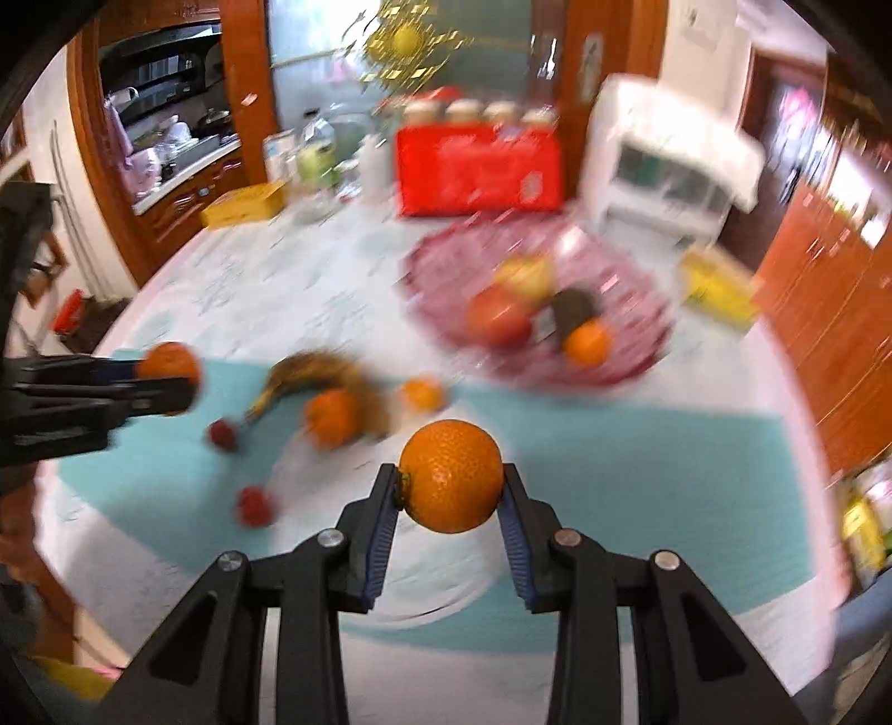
[INFO] the small orange at 450,464 grip opening: 0.033 m
[INFO] the small orange at 450,464 → the pink bowl at 450,265 length: 0.317 m
[INFO] the pink bowl vs the small orange at 450,464 nearer: the small orange
